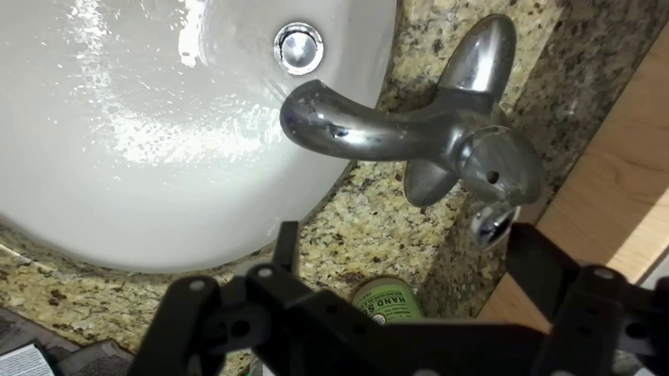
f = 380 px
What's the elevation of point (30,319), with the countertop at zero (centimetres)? 0.0cm
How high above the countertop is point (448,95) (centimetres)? 2.3cm
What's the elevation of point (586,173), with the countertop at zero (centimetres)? 9.1cm
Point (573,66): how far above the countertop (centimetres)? 3.6cm
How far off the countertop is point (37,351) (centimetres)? 1.8cm
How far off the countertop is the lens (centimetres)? 26.8cm
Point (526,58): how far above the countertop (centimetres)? 0.0cm
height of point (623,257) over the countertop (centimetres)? 13.9cm
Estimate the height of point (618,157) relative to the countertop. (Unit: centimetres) 10.2cm
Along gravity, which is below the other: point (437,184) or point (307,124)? point (437,184)
